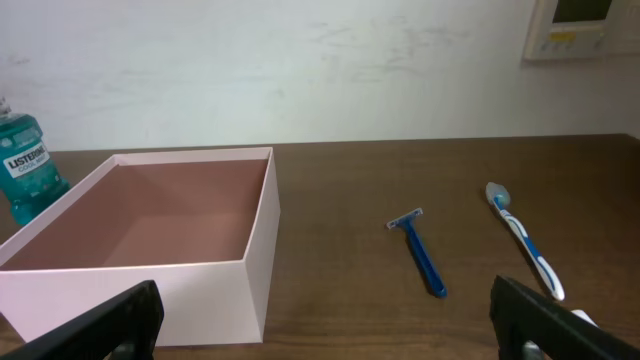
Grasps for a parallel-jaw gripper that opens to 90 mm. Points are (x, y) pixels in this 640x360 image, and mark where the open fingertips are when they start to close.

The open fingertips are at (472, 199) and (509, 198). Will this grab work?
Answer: No

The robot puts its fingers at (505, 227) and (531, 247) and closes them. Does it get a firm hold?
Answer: No

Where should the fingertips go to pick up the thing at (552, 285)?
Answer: [[503, 234], [531, 235]]

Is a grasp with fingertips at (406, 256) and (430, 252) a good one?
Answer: Yes

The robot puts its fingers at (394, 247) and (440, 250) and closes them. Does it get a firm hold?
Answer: Yes

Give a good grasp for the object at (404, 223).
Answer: [[402, 243], [426, 246]]

